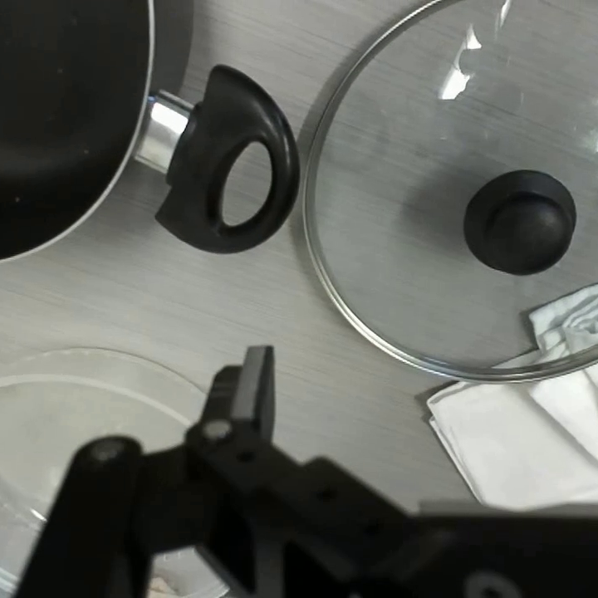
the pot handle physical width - 5.5 centimeters
